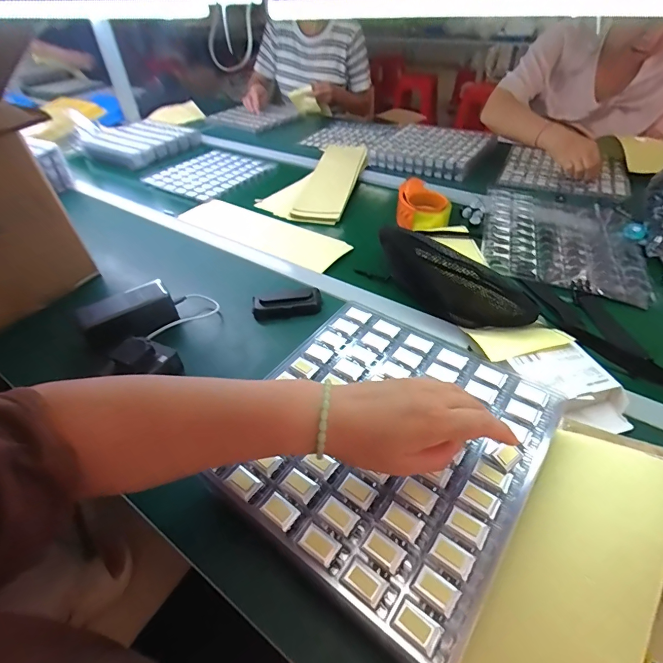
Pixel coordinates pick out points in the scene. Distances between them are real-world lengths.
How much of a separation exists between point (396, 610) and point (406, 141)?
3.463 ft

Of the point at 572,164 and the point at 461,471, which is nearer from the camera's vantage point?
the point at 461,471

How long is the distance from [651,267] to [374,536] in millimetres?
659

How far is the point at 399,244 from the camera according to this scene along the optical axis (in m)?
0.593

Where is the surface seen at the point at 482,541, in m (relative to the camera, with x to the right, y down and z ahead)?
(0.116, 0.161, 0.298)

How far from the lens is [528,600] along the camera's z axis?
0.306 meters

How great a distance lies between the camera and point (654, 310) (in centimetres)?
57.4

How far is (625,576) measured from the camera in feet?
0.989

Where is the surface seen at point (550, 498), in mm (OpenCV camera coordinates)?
(197, 150, 350)

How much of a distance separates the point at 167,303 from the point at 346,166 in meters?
0.610

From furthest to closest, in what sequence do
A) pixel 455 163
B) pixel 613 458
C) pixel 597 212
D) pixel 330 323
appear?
pixel 455 163, pixel 597 212, pixel 330 323, pixel 613 458

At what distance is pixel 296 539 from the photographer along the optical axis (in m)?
0.305

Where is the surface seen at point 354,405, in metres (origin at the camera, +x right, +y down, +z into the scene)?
(0.017, 0.055, 0.291)

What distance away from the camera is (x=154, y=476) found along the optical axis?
30.0cm

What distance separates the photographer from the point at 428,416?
288 mm

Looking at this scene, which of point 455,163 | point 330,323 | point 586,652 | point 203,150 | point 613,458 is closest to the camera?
point 586,652

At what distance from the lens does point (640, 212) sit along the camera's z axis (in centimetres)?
76.1

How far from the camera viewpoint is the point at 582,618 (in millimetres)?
291

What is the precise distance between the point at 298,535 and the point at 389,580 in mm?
75

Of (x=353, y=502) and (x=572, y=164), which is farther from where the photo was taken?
(x=572, y=164)

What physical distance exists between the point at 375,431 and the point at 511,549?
17.3 cm

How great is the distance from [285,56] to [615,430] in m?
1.569
